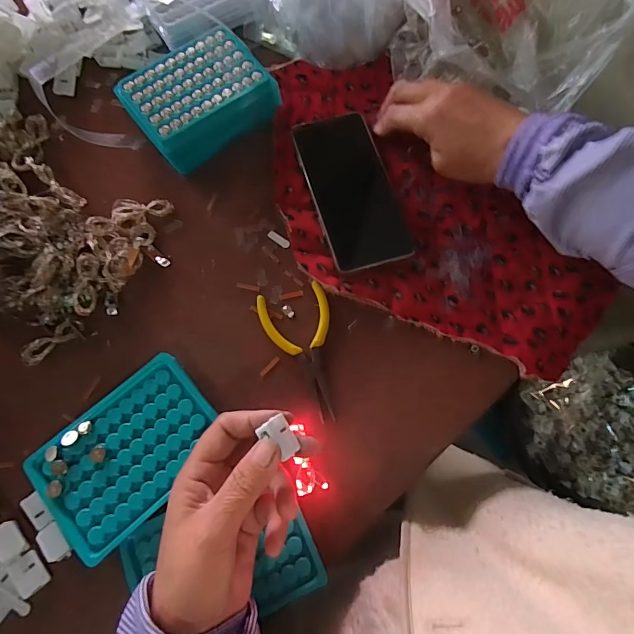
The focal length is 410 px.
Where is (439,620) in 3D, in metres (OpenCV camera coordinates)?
(0.069, 0.170, 0.228)

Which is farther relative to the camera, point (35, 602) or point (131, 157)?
point (131, 157)

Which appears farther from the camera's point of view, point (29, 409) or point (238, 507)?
point (29, 409)

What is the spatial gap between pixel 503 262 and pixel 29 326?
1.418ft

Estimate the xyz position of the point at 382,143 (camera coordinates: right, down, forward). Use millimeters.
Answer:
(67, -176, 413)

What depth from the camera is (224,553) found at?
23.7 centimetres

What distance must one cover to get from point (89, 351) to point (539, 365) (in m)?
0.40

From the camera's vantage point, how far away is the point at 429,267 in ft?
1.24

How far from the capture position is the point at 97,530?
0.984 feet

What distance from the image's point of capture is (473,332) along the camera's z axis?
36.2 cm

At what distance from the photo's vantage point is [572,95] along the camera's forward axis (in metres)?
0.34

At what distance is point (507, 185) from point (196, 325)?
0.941 ft

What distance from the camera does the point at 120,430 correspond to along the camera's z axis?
1.047 ft

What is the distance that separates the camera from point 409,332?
14.45 inches

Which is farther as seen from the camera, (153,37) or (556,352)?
(153,37)

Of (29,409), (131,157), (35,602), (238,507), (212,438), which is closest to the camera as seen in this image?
(238,507)

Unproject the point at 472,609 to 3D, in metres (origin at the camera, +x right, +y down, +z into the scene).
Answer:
(0.087, 0.163, 0.227)

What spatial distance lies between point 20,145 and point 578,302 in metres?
0.56

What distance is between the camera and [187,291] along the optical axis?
37.0 cm

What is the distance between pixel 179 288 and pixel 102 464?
15.6cm

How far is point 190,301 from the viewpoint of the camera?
36.6cm

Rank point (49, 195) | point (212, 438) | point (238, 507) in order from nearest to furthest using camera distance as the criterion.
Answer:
point (238, 507) → point (212, 438) → point (49, 195)

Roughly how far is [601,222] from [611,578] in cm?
21.9
